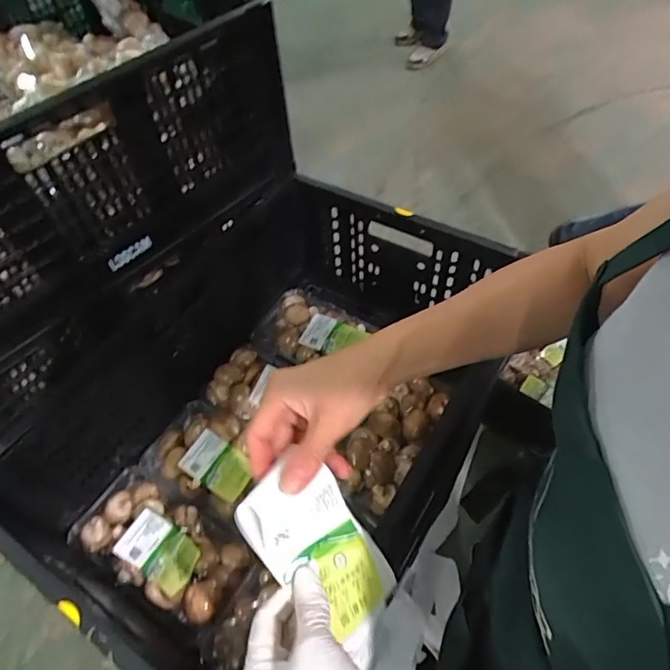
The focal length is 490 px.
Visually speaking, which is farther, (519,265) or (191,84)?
(191,84)

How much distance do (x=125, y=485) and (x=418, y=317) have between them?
50.7 centimetres

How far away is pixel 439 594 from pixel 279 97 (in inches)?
40.88

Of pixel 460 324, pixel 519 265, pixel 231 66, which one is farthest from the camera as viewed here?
pixel 231 66

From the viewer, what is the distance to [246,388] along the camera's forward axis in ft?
2.372

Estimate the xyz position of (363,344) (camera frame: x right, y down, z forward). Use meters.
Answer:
(0.021, 0.007, 0.356)

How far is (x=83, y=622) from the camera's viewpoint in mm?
399

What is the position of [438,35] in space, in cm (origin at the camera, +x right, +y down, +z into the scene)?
(48.4, -140.3, 233.0)

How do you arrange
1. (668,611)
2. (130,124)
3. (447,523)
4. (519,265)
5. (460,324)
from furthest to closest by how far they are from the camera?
(447,523) → (130,124) → (519,265) → (460,324) → (668,611)

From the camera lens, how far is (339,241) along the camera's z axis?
78.7cm

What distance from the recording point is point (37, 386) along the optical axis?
0.646m

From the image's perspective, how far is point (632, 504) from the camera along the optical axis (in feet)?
0.644

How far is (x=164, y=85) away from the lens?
0.551 meters

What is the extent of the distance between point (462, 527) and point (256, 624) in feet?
3.345

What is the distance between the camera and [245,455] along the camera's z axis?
64.8cm

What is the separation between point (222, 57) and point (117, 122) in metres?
0.152

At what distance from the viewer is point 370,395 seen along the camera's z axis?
13.07 inches

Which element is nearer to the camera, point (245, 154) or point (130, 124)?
point (130, 124)

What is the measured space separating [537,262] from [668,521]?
9.91 inches

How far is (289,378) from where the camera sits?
1.099 ft

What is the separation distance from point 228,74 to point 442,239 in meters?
0.339

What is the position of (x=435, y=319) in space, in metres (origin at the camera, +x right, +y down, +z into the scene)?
(0.075, -0.012, 0.367)

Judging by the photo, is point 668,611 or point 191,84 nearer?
point 668,611
